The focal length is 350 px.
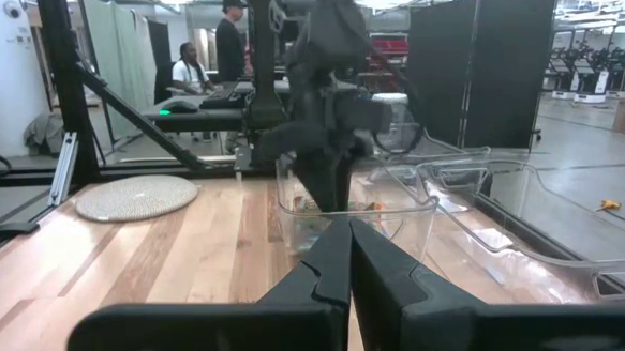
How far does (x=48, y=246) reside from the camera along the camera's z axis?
18.71 inches

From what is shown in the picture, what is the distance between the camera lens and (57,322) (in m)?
0.34

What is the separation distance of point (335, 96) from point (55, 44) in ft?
1.86

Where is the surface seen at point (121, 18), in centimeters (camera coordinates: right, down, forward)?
(-221.6, -182.4, 401.5)

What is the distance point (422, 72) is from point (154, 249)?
3.83m

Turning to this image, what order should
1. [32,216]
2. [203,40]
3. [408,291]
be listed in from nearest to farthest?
[408,291], [32,216], [203,40]

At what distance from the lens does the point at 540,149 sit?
4.09 m

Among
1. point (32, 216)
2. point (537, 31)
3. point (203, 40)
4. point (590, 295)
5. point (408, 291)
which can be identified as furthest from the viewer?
point (203, 40)

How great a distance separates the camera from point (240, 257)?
0.46 metres

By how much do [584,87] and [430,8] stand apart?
2659 mm

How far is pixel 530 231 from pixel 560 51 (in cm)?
531.2

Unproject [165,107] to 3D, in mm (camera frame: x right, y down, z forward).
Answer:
(-502, -233, 1192)

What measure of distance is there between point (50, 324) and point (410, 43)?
406.4cm

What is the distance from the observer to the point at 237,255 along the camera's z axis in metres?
0.46

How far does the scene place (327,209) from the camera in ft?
1.30

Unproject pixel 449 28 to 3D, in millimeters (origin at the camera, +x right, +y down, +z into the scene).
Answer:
(1402, -1504, 3516)

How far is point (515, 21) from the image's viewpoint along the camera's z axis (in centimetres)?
333.2

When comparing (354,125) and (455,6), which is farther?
(455,6)

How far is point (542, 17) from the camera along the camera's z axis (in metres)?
3.30

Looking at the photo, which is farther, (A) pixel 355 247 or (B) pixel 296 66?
(B) pixel 296 66

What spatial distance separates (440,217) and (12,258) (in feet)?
1.98

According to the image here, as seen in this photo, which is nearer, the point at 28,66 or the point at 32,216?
the point at 32,216

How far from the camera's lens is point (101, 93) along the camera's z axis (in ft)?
2.18
